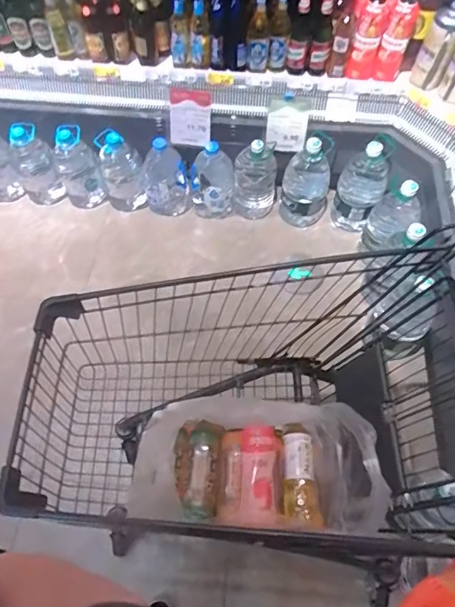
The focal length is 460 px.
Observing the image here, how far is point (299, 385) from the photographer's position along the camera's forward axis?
1.102 meters

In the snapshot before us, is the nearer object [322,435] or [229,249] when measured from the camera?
[322,435]

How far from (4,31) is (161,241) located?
0.866 meters

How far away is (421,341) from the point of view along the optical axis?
124.6 centimetres

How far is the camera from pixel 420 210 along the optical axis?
4.830ft

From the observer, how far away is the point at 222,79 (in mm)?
1566

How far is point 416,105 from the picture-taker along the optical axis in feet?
4.993

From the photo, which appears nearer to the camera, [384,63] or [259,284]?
[259,284]

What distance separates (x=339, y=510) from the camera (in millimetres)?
859

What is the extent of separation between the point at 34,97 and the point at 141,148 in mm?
428

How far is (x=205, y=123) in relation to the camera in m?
1.546

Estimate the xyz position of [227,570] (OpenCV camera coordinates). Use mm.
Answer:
(-1, 720, 1252)

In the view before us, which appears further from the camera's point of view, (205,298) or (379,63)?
(379,63)

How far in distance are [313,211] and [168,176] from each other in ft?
1.780

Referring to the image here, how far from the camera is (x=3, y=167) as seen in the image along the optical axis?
1684mm

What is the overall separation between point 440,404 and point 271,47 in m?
1.184

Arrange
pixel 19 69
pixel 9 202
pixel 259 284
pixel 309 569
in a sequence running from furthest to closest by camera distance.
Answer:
pixel 9 202, pixel 19 69, pixel 309 569, pixel 259 284

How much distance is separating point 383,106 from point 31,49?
121.9 cm

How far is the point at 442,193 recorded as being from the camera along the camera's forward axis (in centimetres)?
145.7

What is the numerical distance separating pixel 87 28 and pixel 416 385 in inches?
58.27

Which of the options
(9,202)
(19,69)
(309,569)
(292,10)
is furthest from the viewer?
(9,202)

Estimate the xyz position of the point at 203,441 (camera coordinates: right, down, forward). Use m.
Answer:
(-0.045, 0.266, 0.894)

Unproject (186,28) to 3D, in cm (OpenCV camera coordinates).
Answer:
(-12.7, -85.5, 144.7)
